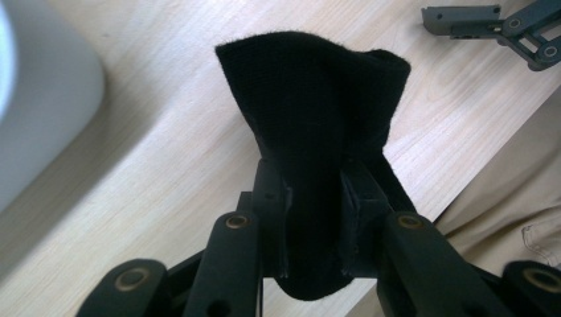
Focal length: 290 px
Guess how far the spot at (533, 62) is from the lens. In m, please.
It's about 0.154 metres away.
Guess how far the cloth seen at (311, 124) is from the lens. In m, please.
It's about 0.086 metres away.
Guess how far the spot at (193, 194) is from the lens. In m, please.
It's about 0.172 metres away.
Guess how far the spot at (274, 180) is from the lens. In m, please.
It's about 0.092 metres away.
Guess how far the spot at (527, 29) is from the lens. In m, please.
It's about 0.152 metres away.
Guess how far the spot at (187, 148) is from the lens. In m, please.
It's about 0.167 metres away.
